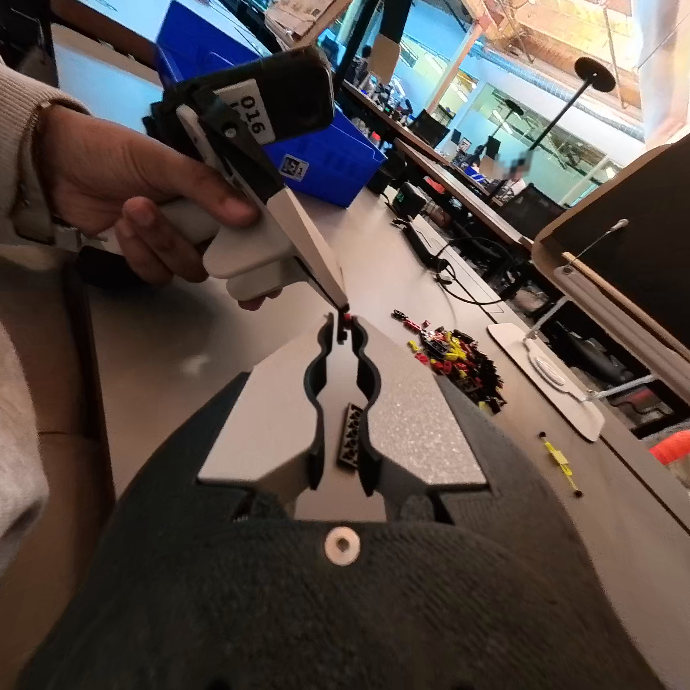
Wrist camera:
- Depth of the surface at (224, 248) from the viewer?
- About 154 mm.
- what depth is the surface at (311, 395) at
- About 90 mm.
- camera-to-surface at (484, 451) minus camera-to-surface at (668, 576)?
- About -235 mm.
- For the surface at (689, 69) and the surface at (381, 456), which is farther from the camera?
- The surface at (689, 69).
